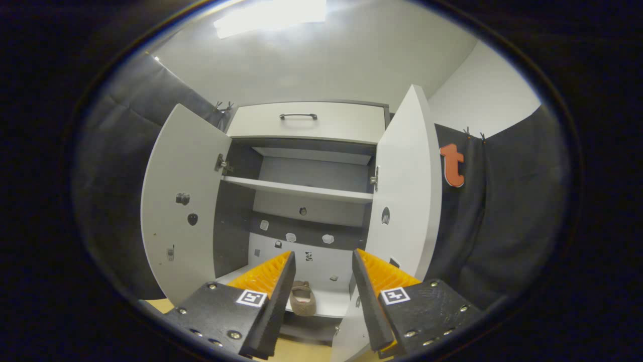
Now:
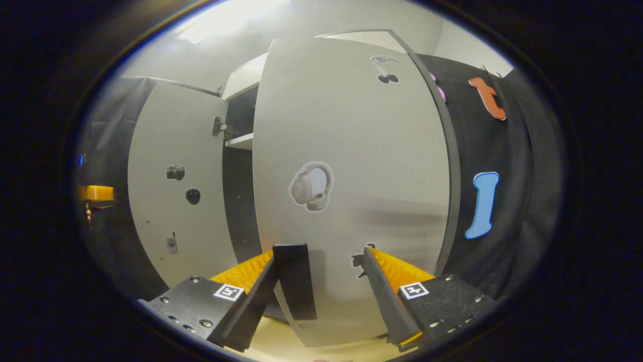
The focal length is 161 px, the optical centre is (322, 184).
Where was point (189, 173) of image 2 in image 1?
[193, 200]
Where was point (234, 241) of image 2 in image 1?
[215, 256]
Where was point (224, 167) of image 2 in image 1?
[218, 197]
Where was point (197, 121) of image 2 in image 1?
[205, 156]
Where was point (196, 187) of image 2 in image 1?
[196, 212]
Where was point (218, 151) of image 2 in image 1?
[217, 183]
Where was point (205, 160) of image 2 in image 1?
[206, 190]
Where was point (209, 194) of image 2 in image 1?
[205, 219]
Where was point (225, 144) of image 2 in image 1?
[221, 178]
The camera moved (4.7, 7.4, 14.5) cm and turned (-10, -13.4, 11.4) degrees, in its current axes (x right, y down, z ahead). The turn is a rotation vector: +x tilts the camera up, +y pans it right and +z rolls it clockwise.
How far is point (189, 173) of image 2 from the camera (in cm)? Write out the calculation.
Match in image 1: (193, 200)
Lens distortion: too large to triangulate
Depth by eye ≈ 27.6 cm
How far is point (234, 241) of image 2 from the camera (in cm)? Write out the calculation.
Match in image 1: (215, 256)
Lens distortion: too large to triangulate
Depth by eye ≈ 39.0 cm
